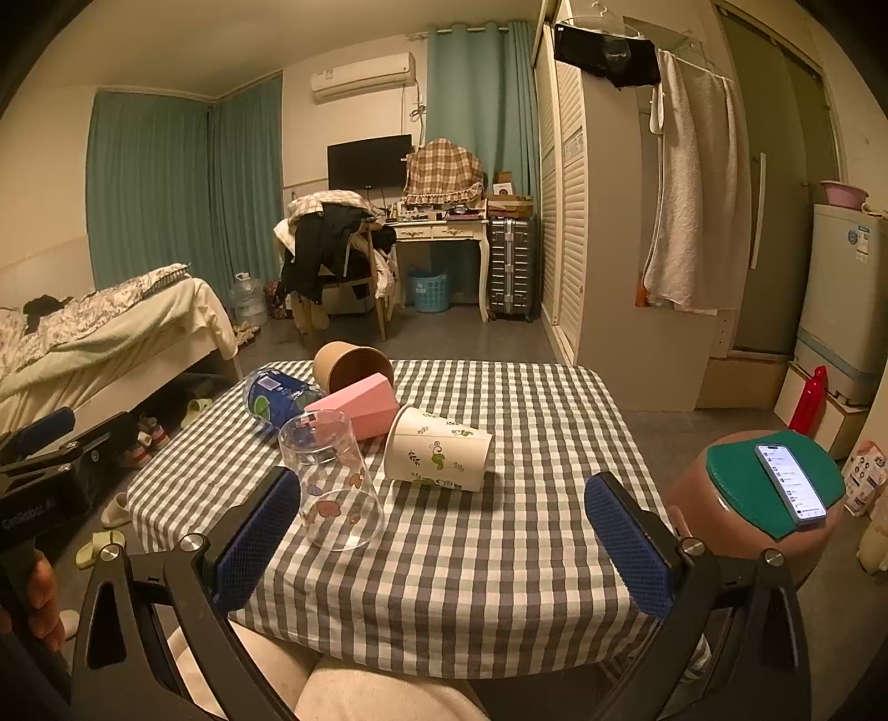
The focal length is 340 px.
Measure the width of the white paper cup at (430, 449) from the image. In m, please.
Something like 0.057 m.
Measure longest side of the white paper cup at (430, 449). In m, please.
0.081 m.
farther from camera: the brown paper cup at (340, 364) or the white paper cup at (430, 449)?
The brown paper cup, I'd say.
